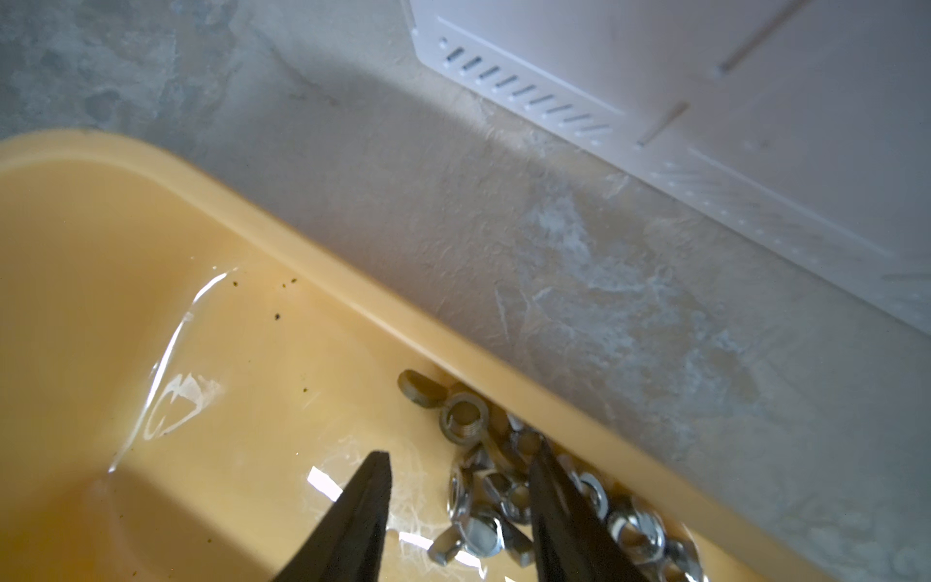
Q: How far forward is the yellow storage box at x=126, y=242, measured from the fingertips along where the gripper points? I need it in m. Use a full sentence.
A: The along-axis distance from the fingertips to the yellow storage box at x=126, y=242 works out to 0.029 meters.
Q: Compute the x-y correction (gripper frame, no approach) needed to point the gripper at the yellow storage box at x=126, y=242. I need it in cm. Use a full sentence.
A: The in-plane displacement from the gripper axis to the yellow storage box at x=126, y=242 amounts to 10.0 centimeters to the left and 5.6 centimeters up.
